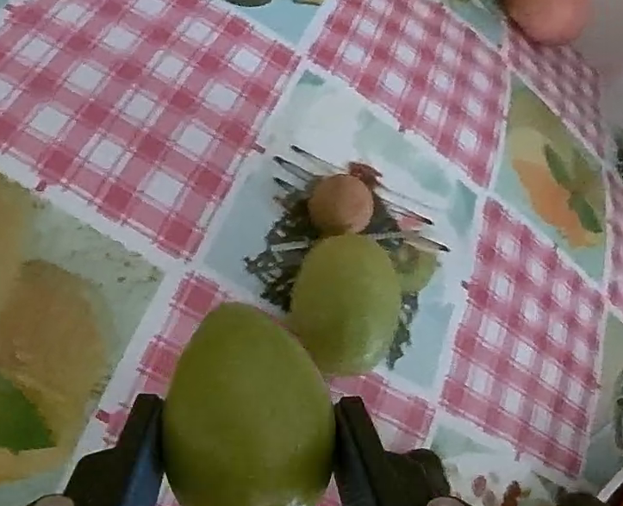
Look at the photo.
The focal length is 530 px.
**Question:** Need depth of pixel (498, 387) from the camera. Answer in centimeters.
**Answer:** 24.5 cm

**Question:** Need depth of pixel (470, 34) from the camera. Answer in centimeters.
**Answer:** 32.8 cm

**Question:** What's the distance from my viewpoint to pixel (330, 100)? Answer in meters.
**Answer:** 0.248 m

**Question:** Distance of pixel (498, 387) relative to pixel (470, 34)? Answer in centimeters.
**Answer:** 22.8 cm

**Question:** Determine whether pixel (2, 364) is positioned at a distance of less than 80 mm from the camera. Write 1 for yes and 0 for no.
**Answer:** 0

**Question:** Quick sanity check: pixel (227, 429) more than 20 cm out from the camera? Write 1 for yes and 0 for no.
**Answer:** 0

